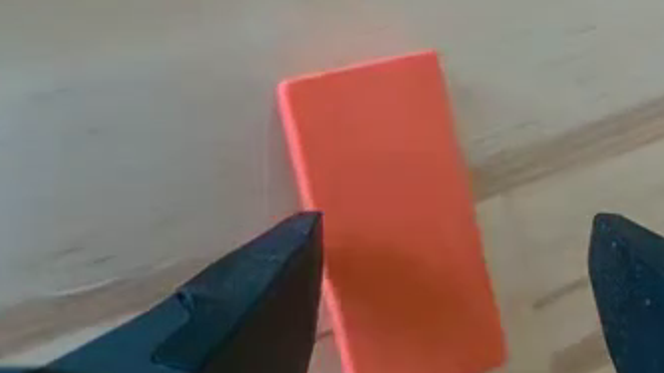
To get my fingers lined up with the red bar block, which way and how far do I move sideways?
left by 1.4 centimeters
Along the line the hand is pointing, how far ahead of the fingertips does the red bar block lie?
0.8 centimeters
